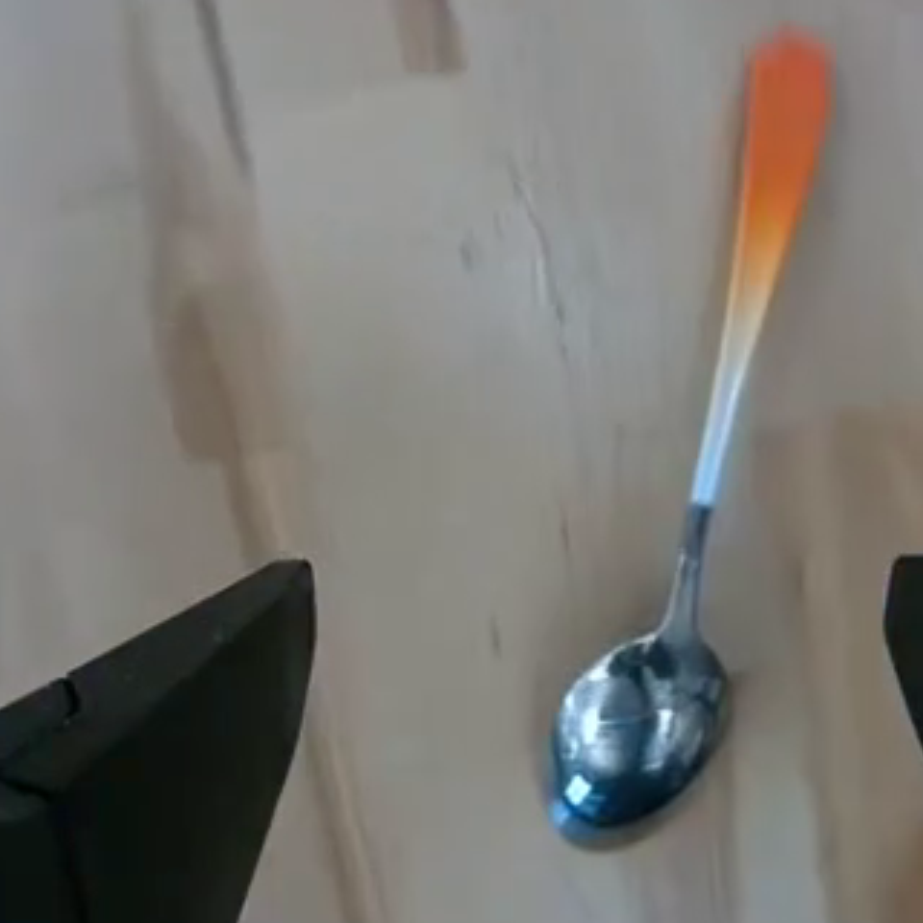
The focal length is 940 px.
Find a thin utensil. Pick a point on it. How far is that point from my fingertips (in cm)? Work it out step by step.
Where the fingertips would meet: pixel (608, 596), depth ≈ 11.0 cm
Thin utensil: pixel (638, 725), depth ≈ 18.5 cm
Ahead = object depth - fingertip depth = 18.5 - 11.0 = 7.5 cm
Right of the fingertips ≈ 1.3 cm
Down from the fingertips ≈ 3.9 cm
Distance = √(ahead² + right² + down²) = √(7.5² + 1.3² + 3.9²) = 8.6 cm
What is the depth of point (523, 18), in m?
0.180
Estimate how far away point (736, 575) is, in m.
0.194
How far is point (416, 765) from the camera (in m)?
0.189
